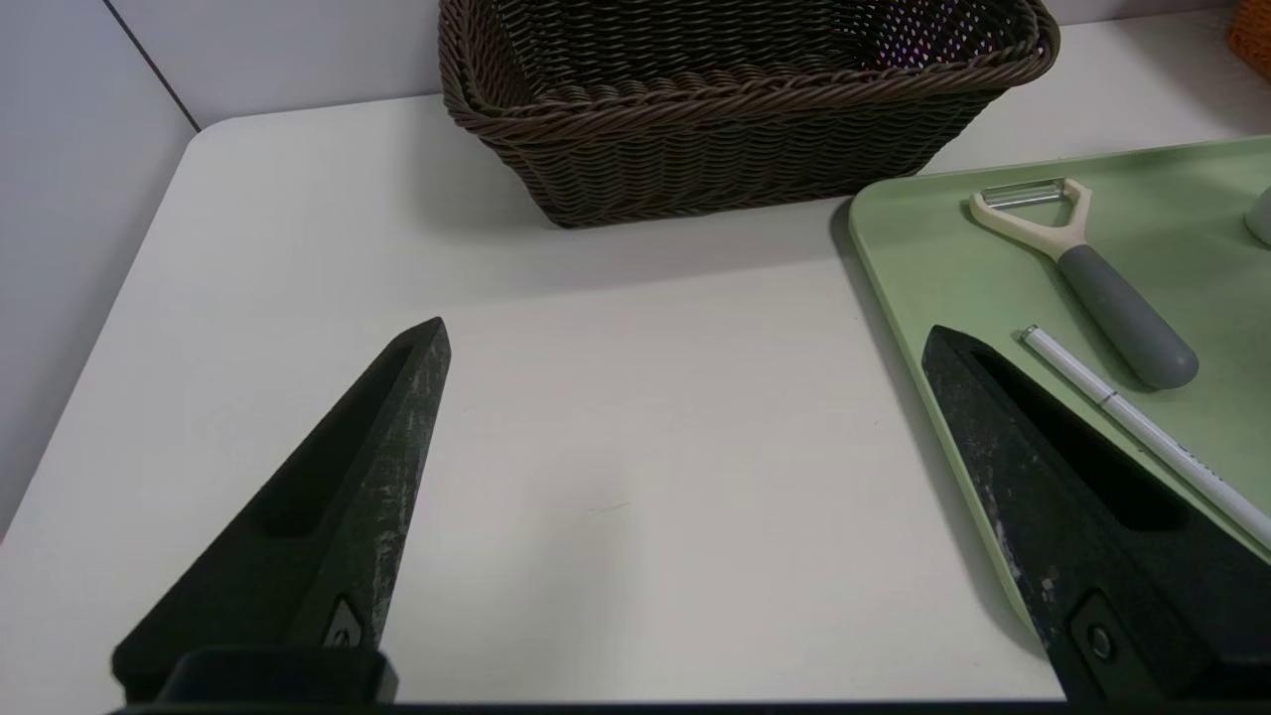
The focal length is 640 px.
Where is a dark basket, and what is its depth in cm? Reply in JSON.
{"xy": [744, 98], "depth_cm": 28.5}
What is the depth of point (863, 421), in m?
0.299
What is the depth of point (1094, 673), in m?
0.077
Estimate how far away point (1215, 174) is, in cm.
38.0
